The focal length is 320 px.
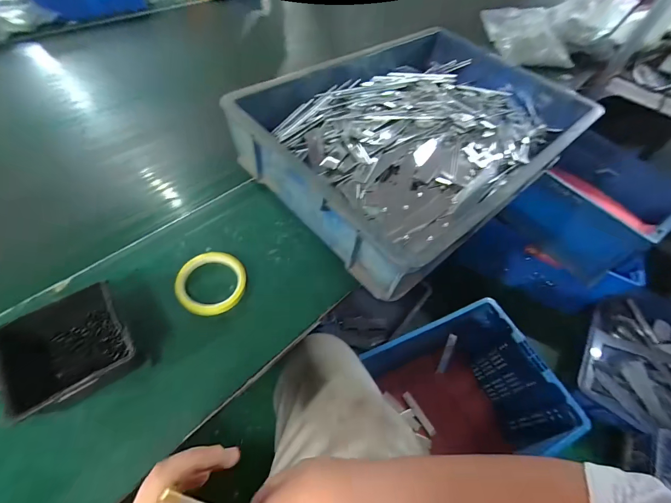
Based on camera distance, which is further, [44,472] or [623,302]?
[623,302]

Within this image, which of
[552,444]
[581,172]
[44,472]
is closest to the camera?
[44,472]

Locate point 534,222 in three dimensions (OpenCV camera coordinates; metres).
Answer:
(0.743, -0.107, 1.185)

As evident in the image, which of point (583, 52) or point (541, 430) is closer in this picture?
point (541, 430)

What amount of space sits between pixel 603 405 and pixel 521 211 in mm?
706

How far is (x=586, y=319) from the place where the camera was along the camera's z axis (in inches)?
49.05

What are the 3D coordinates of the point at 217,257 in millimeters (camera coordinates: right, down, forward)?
(-176, 9, 472)

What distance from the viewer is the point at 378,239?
501 mm

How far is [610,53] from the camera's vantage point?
102.6 centimetres

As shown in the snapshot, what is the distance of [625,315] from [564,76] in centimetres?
99.6

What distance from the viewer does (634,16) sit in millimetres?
968

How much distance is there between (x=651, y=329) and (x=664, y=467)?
0.57 m

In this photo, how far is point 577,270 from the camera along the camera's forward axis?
1.16m

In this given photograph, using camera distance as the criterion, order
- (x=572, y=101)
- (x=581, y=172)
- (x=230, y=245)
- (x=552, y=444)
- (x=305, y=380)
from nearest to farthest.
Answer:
(x=230, y=245) → (x=305, y=380) → (x=572, y=101) → (x=552, y=444) → (x=581, y=172)

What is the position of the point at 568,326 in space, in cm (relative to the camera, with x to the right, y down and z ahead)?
(96.8, 31.2, 131.6)

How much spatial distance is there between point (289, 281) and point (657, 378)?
1.44m

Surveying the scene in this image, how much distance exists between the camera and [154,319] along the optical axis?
0.42m

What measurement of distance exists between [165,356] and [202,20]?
4.182ft

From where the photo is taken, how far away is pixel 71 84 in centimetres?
97.3

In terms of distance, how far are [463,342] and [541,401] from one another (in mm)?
270

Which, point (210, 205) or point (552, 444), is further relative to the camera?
point (552, 444)

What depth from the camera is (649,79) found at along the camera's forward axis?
1017 mm

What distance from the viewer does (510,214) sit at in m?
1.27
